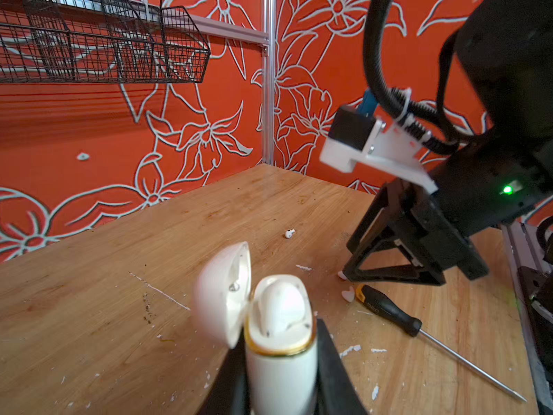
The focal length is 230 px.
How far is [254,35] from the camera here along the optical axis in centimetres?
71.2

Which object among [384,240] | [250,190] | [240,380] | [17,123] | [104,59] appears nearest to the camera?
[240,380]

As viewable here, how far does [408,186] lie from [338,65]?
2.045 ft

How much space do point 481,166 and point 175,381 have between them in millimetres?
338

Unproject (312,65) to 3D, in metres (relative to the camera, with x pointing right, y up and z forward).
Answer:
(0.115, 0.421, 0.723)

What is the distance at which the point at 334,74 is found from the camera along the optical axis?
69.4cm

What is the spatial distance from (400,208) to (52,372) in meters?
0.391

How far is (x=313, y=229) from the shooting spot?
0.511 m

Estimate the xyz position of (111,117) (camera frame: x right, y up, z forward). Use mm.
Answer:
(-357, 182, 502)

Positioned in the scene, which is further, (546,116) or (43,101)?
(43,101)

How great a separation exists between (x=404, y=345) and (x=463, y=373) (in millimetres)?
60

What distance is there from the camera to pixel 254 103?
827mm

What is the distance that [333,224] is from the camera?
531mm

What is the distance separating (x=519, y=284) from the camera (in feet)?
1.256

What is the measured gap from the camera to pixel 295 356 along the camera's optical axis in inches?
2.46

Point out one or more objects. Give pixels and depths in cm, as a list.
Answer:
- charging case (283, 377): 6.2 cm

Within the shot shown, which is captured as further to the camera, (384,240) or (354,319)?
(354,319)

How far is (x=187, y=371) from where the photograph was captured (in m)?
0.266
